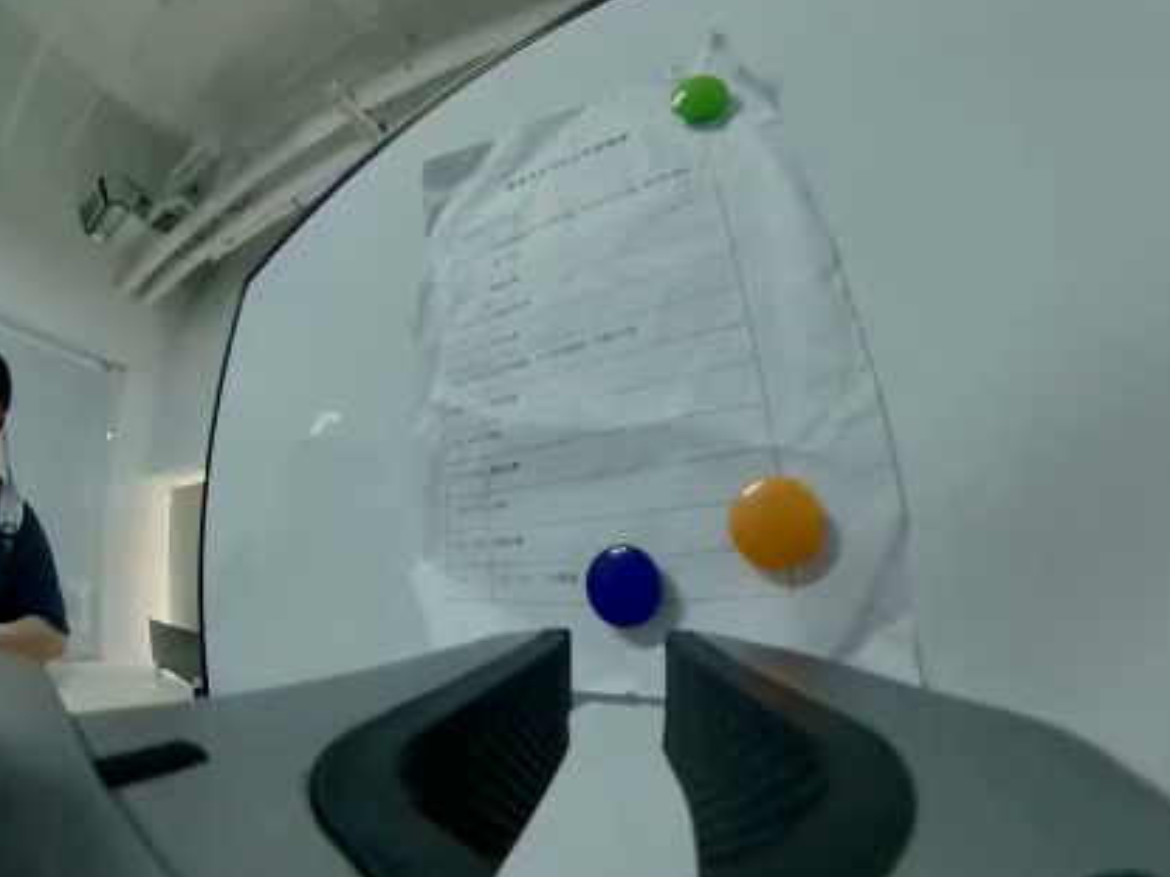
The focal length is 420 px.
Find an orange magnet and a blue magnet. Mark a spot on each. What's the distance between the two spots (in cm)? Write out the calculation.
Orange magnet: at (776, 520), depth ≈ 12.7 cm
Blue magnet: at (624, 585), depth ≈ 14.4 cm
Offset across the image ≈ 5.4 cm
Depth offset = 14.4 - 12.7 = 1.7 cm
Distance = √(offset across the image² + depth offset²) = √(5.4² + 1.7²) = 5.7 cm
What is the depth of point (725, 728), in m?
0.080
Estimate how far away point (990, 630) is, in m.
0.098
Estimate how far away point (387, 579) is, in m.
0.215
